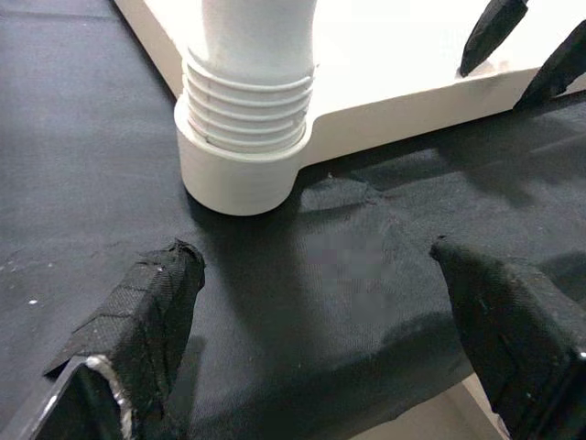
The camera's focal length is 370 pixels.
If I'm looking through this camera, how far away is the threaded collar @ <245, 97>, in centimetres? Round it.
The depth is 12 cm.
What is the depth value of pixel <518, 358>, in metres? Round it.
Roughly 0.07 m from the viewpoint.
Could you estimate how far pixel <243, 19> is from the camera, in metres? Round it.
It's roughly 0.11 m from the lens.
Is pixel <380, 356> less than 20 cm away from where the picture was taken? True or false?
True.
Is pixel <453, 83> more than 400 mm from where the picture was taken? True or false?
False.
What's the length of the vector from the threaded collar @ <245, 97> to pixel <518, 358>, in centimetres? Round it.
It comes to 10 cm.
